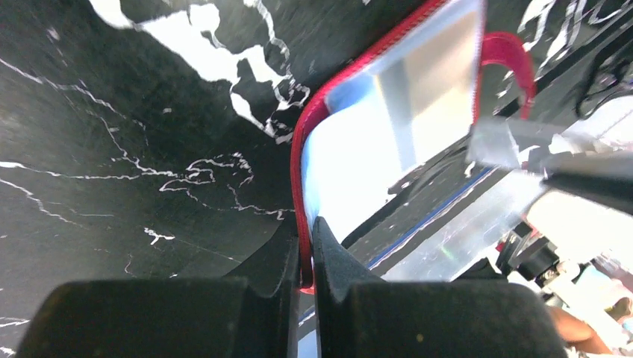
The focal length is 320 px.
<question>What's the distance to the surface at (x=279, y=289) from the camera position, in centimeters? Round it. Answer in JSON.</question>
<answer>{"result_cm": 7}</answer>
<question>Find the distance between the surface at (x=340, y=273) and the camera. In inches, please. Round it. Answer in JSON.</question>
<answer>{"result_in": 3}</answer>
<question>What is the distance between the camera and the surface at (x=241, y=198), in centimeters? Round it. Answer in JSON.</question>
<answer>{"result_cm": 15}</answer>
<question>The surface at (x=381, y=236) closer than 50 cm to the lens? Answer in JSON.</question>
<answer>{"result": true}</answer>
